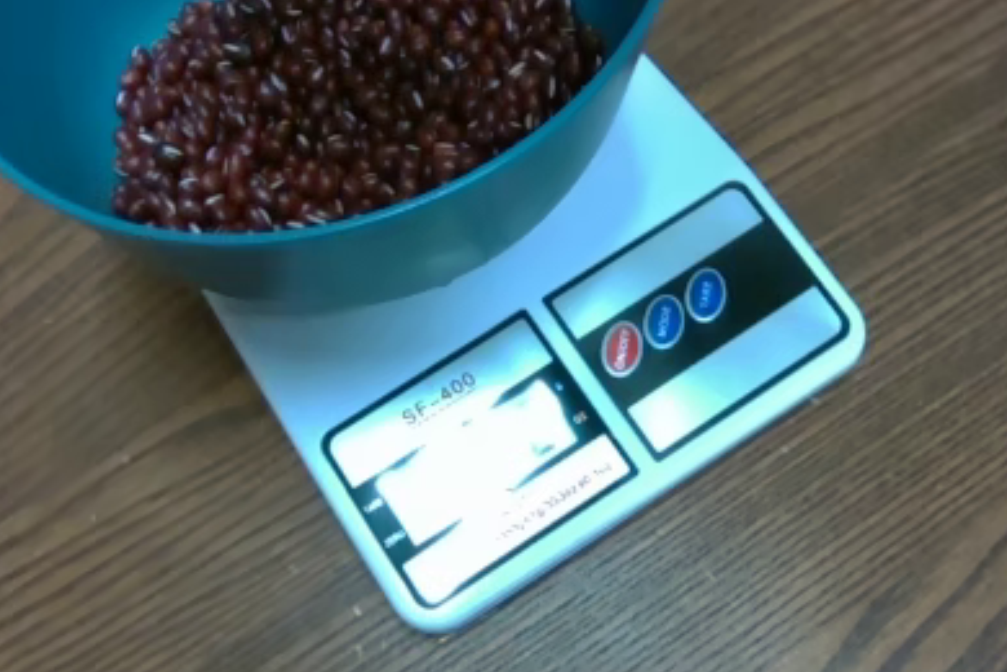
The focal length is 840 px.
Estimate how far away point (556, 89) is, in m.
0.22
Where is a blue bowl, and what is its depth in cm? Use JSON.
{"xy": [24, 47], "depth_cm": 19.7}
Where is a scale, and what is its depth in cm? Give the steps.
Pixel: (504, 404)
Edges: (314, 475), (768, 197)
Size in pixels = √((768 - 314)² + (475 - 197)²) = 532 px
Physical size ≈ 15.1 cm
Distance = focal length × physical size / size in pixels = 840 × 15.1 / 532 = 23.8 cm
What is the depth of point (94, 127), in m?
0.22
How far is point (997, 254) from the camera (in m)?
0.25
